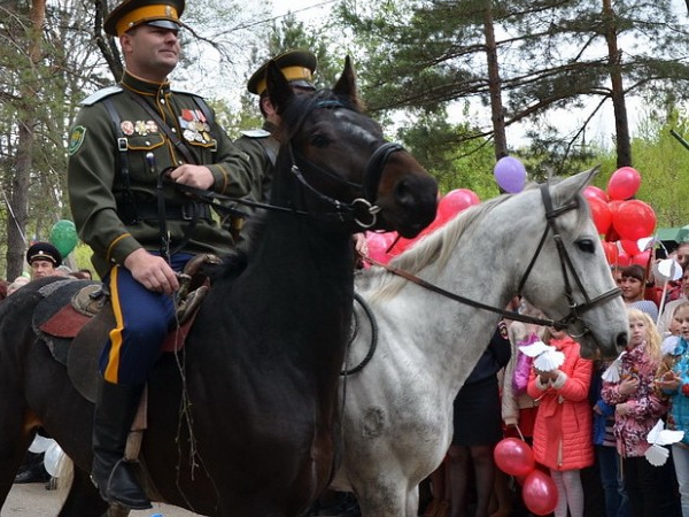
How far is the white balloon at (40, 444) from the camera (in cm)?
944.5
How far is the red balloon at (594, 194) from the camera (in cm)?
1035.9
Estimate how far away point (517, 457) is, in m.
7.51
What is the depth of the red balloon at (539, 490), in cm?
737.5
